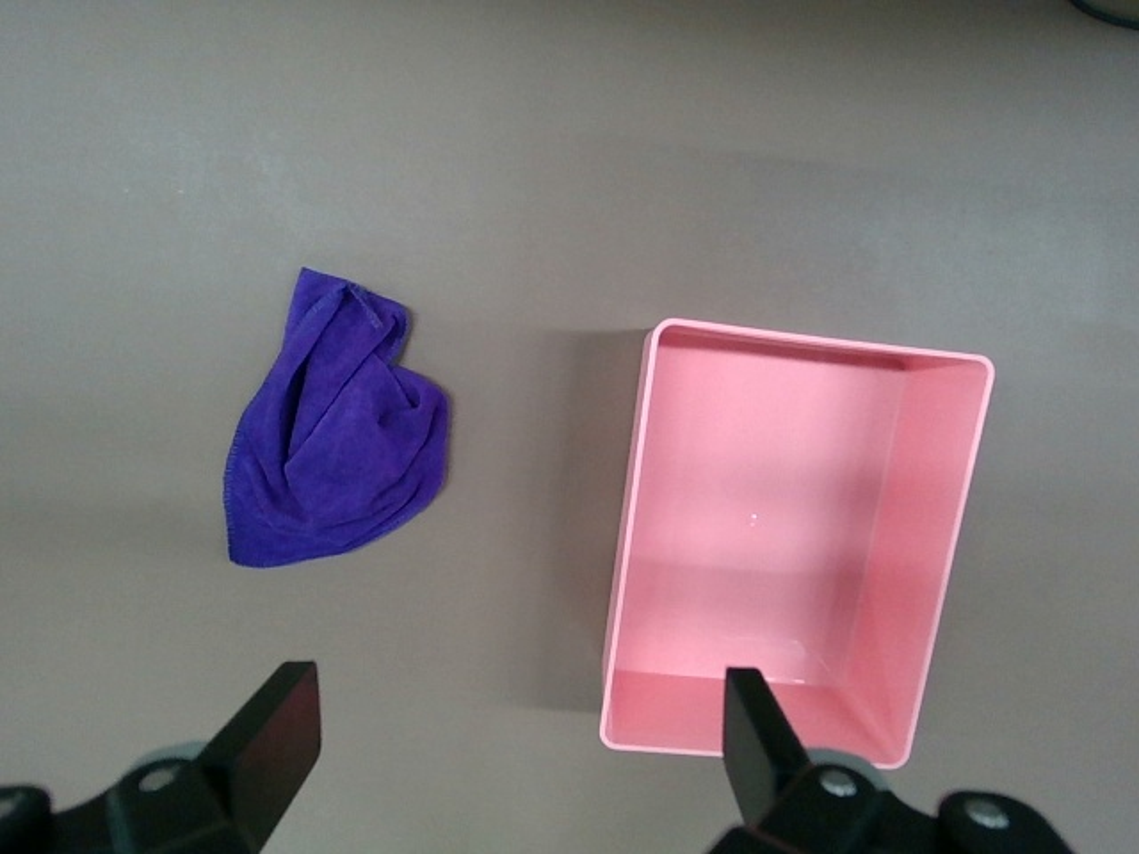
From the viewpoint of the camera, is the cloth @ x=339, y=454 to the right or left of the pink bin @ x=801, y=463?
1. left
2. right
1
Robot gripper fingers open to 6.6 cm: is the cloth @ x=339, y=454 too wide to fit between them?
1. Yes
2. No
1
